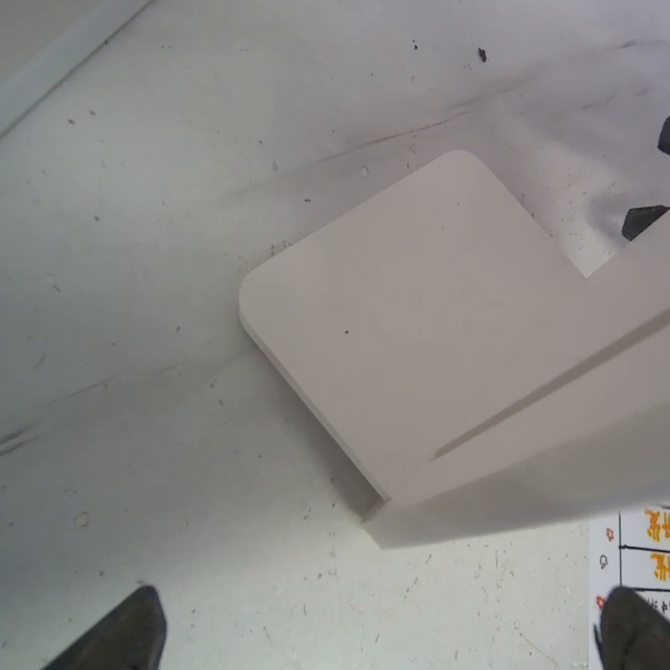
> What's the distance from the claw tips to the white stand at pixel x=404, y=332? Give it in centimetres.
roughly 12.0 cm
